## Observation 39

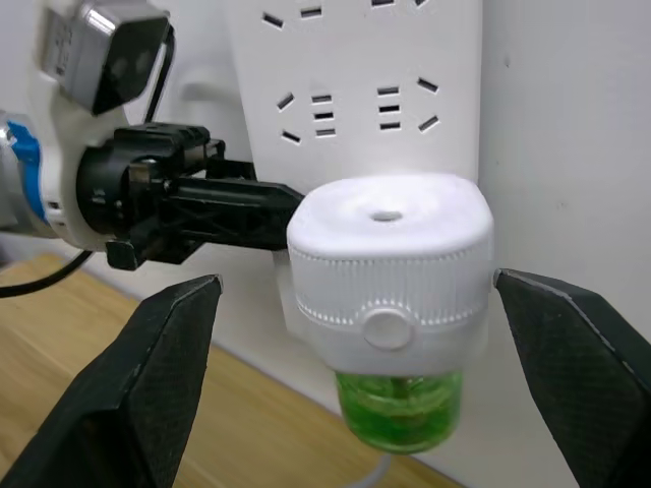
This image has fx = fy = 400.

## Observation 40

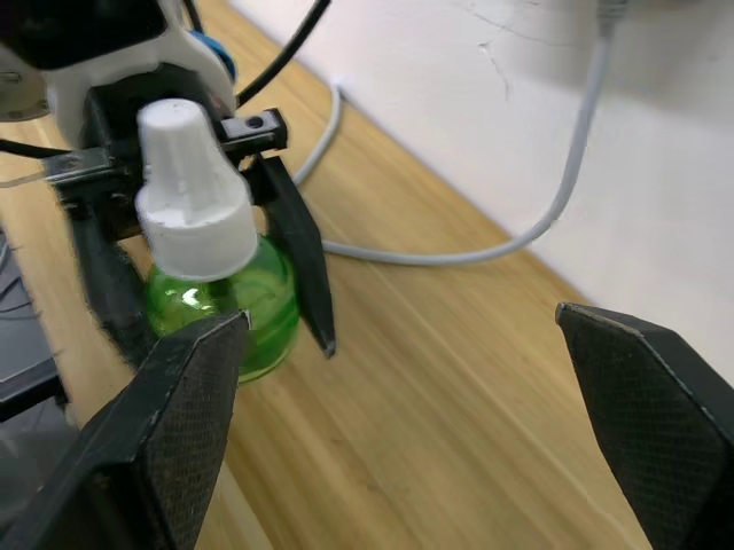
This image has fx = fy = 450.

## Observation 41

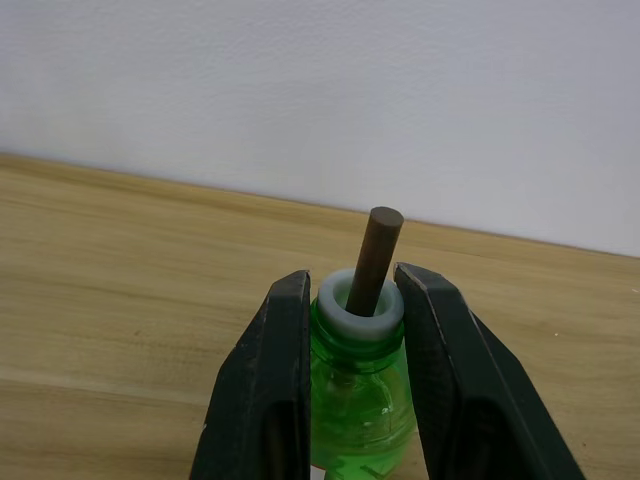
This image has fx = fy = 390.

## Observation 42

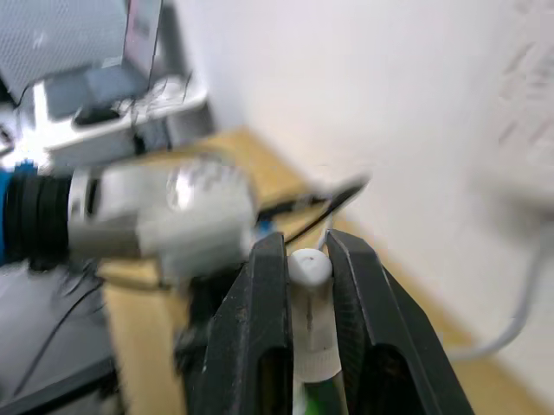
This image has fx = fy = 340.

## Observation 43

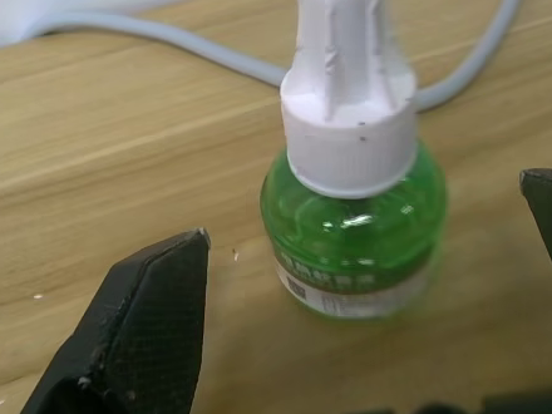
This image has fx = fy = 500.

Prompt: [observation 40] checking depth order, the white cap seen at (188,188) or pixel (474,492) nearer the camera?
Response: The white cap seen at (188,188) is nearer the lens.

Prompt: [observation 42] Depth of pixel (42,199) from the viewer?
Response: It's about 0.195m away.

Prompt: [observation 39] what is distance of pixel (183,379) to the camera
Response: It's about 0.076m away.

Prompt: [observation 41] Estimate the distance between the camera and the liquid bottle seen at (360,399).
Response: It's about 0.090m away.

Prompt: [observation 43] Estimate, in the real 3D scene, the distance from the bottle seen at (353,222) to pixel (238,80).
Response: Estimated: 0.118m.

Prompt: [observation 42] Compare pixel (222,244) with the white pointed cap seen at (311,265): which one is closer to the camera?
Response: The white pointed cap seen at (311,265), by the look of it.

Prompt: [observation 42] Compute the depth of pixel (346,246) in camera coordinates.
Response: About 0.086m from the camera.

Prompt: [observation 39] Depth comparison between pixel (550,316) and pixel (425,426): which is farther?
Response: Pixel (425,426), it's more distant.

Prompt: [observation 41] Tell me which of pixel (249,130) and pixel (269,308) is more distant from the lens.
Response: That's pixel (249,130).

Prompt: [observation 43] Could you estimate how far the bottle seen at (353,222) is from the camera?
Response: 0.097m or so.

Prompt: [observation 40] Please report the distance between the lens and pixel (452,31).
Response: 0.294m.

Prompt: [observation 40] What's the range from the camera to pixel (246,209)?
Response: Its depth is about 0.113m.

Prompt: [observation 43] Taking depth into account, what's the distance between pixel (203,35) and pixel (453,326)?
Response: Approximately 0.167m.

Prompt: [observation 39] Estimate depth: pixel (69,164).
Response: I'd estimate 0.154m.

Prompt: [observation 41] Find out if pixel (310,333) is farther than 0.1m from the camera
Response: no

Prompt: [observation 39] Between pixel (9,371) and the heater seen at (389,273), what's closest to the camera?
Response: That would be the heater seen at (389,273).

